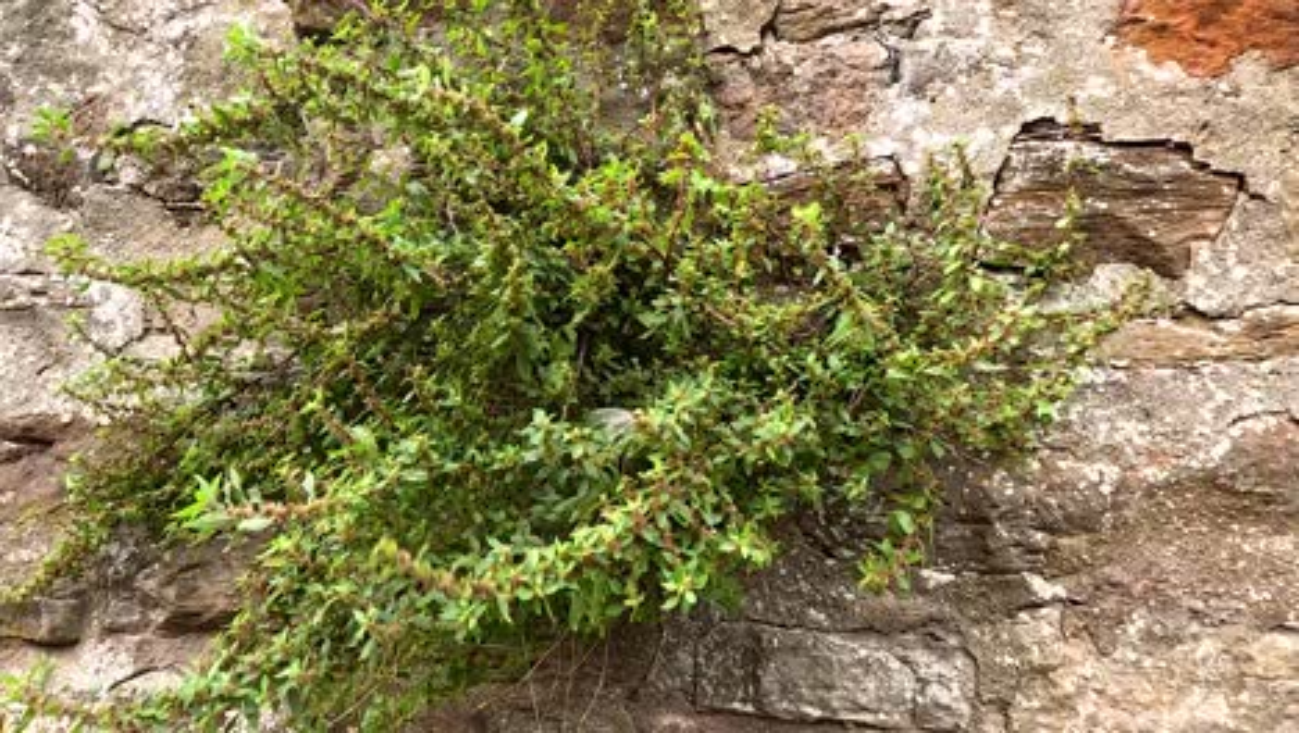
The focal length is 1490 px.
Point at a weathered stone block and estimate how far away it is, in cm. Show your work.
Location: (1111, 195)
Edge pixels: (997, 179), (1228, 215)
Apparent span = sqrt((1228 - 997)**2 + (215 - 179)**2) = 234 px
Physical span ~ 20.0 cm
Distance from the camera = focal length * physical span / apparent span = 1490 * 20.0 / 234 = 127.4 cm
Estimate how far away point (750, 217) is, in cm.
120.6
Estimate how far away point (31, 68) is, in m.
1.548
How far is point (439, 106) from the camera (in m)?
1.143
